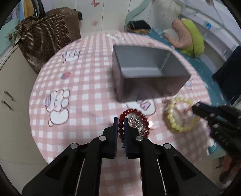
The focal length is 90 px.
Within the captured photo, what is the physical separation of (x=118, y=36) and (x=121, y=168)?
1.416 feet

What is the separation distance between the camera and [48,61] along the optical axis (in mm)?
222

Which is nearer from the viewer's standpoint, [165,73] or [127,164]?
[127,164]

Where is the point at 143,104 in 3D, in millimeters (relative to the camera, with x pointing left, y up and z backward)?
(-45, -13, -175)

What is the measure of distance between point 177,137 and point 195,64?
1.378m

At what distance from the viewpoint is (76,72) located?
0.665 ft

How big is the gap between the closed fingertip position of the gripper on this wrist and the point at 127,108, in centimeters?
4.1

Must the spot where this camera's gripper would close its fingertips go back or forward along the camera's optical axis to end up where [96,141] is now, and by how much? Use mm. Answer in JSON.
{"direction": "back", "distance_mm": 58}

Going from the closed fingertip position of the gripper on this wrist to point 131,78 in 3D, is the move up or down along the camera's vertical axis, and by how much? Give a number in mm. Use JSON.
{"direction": "up", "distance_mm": 59}

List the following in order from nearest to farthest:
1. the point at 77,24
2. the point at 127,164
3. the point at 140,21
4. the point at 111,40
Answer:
the point at 127,164 → the point at 111,40 → the point at 77,24 → the point at 140,21

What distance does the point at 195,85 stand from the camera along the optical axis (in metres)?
0.229

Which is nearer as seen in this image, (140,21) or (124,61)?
(124,61)

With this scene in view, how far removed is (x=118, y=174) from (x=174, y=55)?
10.32 inches

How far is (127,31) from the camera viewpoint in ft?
3.896

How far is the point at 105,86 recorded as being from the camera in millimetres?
187

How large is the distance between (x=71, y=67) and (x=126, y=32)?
4.662ft

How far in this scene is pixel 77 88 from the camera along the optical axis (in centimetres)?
17.8

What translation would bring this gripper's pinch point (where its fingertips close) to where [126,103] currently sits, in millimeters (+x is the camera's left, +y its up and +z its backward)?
(-10, 22, -41)

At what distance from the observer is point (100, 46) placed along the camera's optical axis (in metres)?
0.277

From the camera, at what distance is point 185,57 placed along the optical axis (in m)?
0.954

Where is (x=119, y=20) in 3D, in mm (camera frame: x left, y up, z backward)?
(18, 1207, -1094)

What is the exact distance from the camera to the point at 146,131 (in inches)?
5.29

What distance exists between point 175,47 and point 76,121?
150.3 centimetres

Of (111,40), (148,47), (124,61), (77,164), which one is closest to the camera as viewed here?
(77,164)

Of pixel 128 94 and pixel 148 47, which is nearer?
pixel 128 94

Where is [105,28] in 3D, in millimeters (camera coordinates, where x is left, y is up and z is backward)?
(241, 1085, -1153)

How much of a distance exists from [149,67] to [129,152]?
0.218 meters
